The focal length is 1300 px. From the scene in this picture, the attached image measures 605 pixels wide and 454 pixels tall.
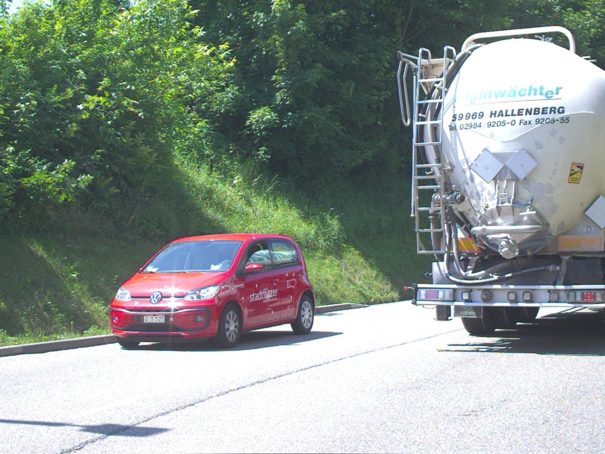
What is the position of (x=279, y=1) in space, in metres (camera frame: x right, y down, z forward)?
(-0.57, -5.57, 32.18)

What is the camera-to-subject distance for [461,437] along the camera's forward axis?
969cm

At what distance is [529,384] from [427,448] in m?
3.79

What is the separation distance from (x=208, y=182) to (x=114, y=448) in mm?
18876

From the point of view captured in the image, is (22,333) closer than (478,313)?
No

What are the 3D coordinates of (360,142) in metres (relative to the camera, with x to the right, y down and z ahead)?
(1.45, -2.08, 32.32)

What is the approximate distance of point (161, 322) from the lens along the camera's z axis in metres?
16.8

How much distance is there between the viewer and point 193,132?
83.2 ft

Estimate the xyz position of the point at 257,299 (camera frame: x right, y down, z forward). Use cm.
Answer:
(-58, 93, 1693)

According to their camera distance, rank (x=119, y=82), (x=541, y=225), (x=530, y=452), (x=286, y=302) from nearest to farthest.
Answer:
(x=530, y=452) < (x=541, y=225) < (x=286, y=302) < (x=119, y=82)

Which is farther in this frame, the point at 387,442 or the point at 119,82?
the point at 119,82

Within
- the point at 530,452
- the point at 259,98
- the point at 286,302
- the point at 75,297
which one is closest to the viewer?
the point at 530,452

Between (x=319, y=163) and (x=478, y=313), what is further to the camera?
(x=319, y=163)

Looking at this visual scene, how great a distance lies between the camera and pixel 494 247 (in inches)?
618

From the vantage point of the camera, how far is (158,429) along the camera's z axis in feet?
34.4

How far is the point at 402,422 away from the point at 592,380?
3329 mm

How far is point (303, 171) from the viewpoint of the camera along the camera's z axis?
32024 millimetres

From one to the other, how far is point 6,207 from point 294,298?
5066 millimetres

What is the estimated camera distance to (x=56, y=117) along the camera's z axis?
22288 mm

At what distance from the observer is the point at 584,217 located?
15206 millimetres

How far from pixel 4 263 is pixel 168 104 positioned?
214 inches

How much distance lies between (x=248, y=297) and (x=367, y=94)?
1696 centimetres

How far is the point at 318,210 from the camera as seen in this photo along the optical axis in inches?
1211
